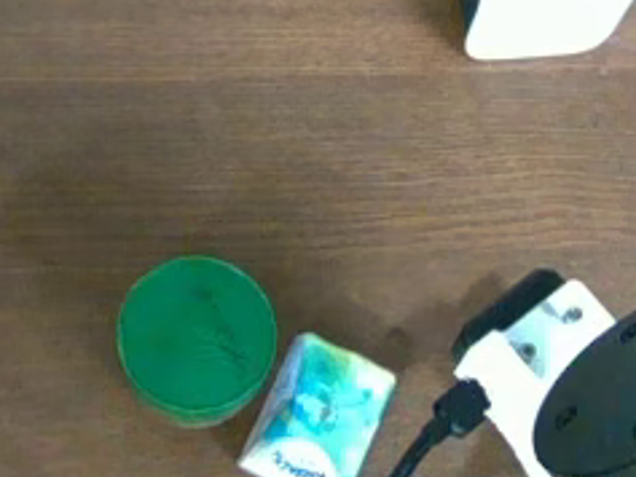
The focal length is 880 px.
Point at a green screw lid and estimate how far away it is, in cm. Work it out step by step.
Position in the image: (197, 330)
Endpoints: (197, 258), (197, 424)
Span in pixels = 424 - 258 = 166 px
Physical span ≈ 6.9 cm
Distance from the camera = focal length × physical span / span in pixels = 880 × 6.9 / 166 = 36.6 cm
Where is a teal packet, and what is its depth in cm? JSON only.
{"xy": [304, 451], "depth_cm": 41.3}
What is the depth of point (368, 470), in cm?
45.2
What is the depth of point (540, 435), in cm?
20.6
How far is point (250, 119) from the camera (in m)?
0.47
